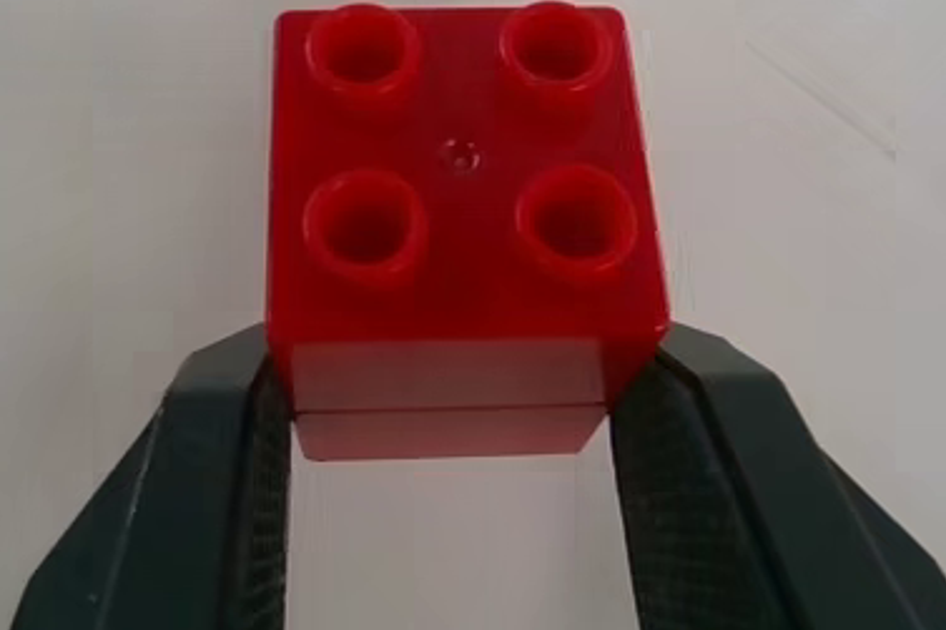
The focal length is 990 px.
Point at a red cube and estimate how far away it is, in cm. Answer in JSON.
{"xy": [460, 229], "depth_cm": 8.1}
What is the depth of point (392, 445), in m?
0.102
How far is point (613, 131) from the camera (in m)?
0.086
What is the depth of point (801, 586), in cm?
5.9
